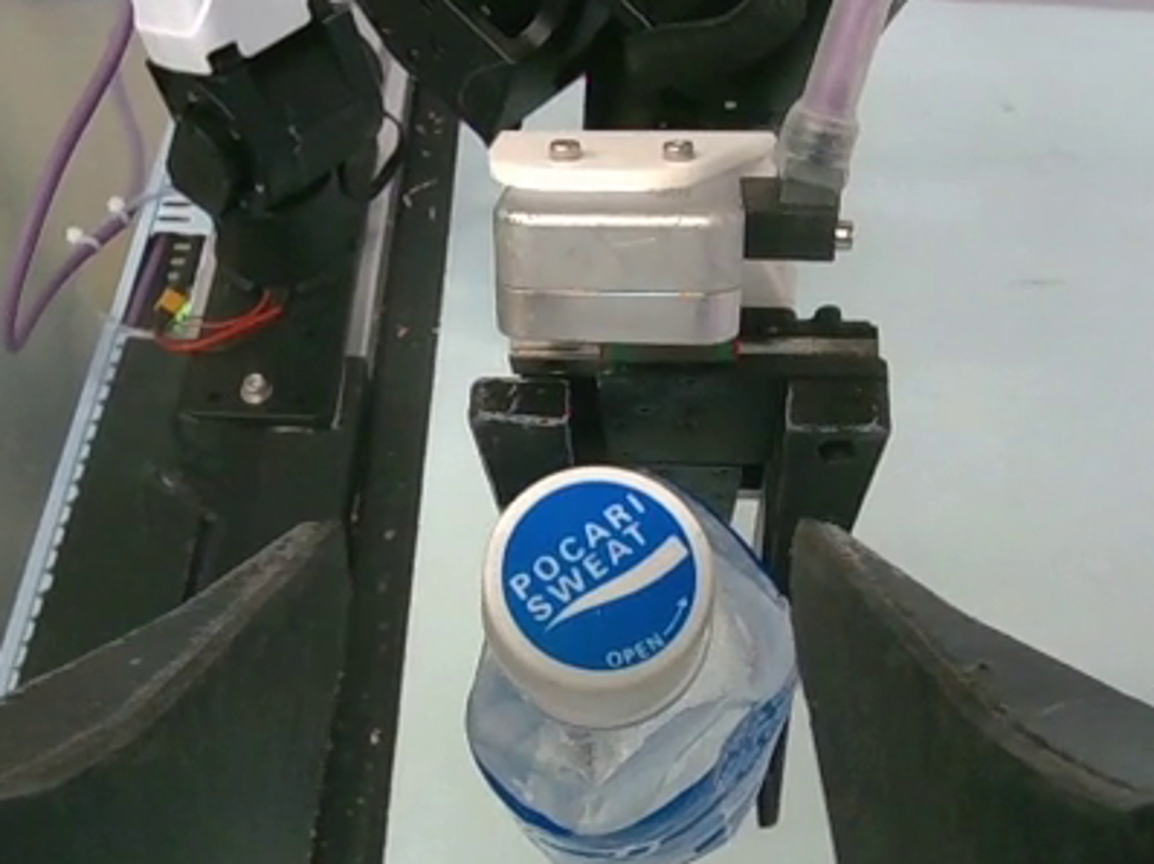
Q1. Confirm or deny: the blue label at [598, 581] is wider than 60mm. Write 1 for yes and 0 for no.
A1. 0

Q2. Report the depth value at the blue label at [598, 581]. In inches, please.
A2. About 5in.

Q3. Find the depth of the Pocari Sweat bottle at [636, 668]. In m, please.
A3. About 0.14m.

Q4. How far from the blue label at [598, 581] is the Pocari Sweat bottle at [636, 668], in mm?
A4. About 11mm.

